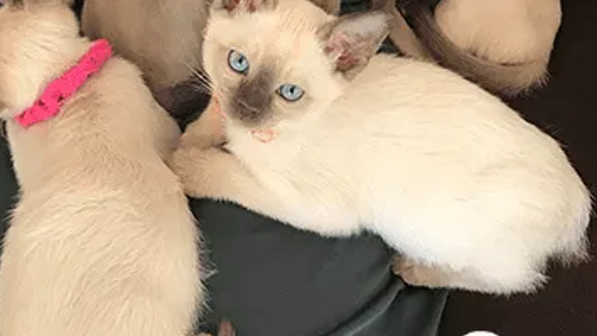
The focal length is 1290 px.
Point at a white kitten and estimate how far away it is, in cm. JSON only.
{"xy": [375, 144], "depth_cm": 66.4}
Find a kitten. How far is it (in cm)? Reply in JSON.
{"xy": [91, 281], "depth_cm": 61.3}
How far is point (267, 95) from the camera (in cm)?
64.5
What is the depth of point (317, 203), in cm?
65.1
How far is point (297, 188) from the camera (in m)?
0.65
